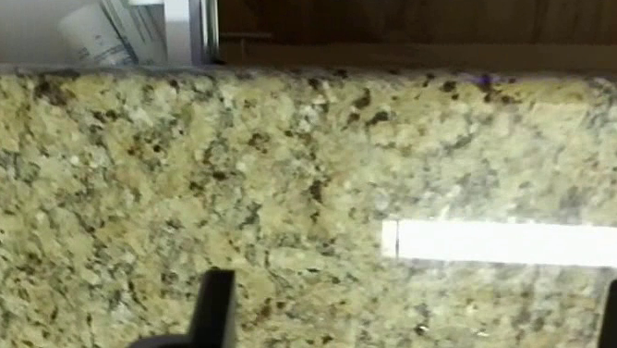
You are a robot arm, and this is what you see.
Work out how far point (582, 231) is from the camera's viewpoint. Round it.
37 centimetres.
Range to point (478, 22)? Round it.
121 centimetres.
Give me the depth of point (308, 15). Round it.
126 centimetres.
